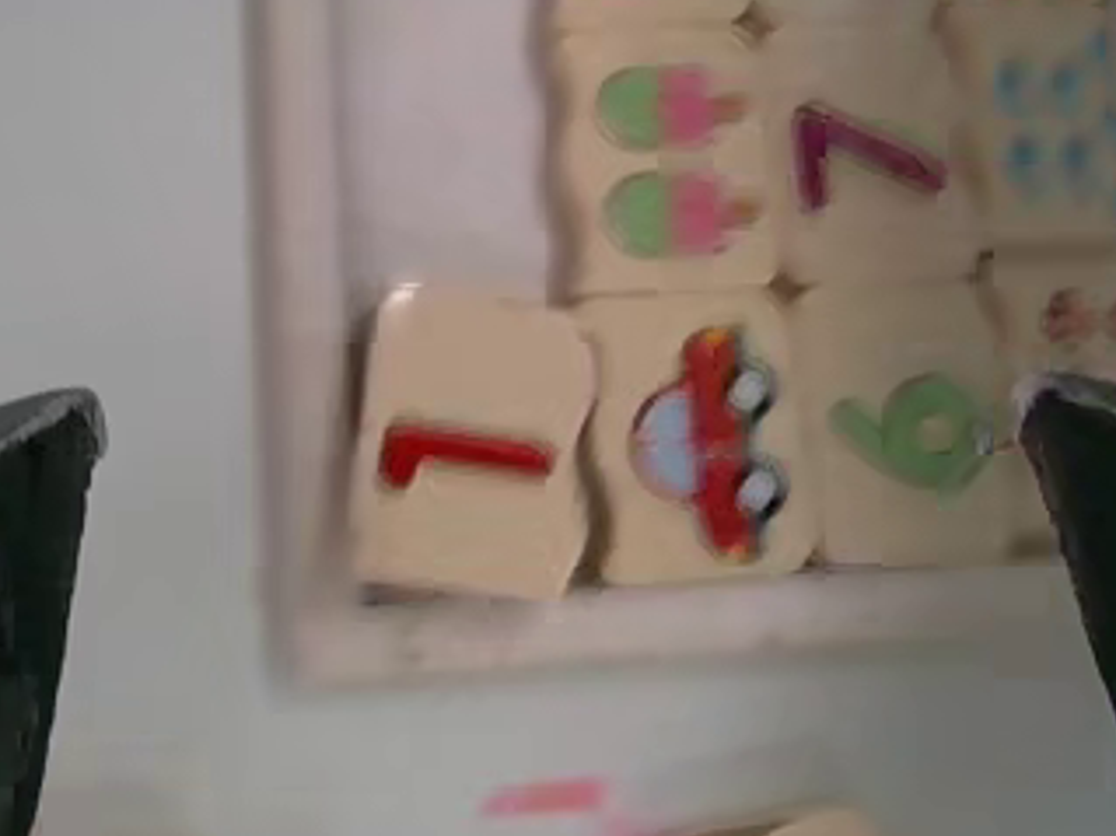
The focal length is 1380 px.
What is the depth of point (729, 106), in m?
0.182
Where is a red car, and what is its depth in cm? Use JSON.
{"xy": [694, 459], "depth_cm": 17.1}
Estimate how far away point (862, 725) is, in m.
0.172
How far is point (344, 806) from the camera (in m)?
0.158
